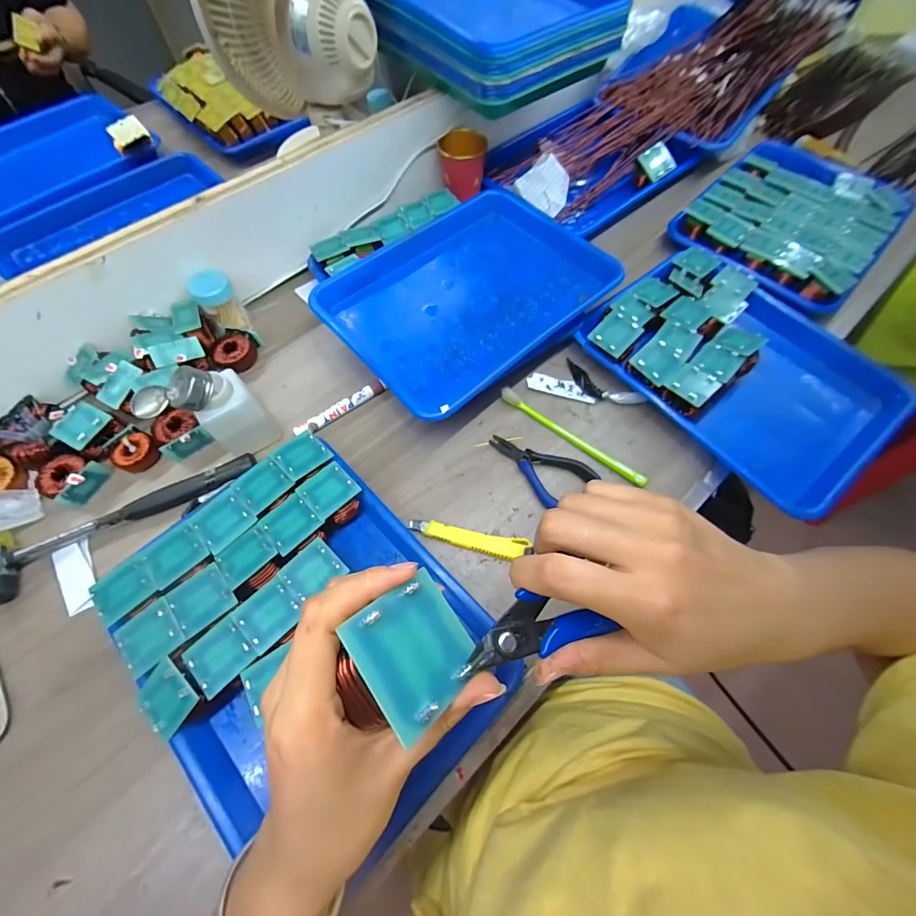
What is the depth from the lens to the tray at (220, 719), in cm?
34.4
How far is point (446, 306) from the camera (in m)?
0.48
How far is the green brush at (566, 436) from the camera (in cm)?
45.2
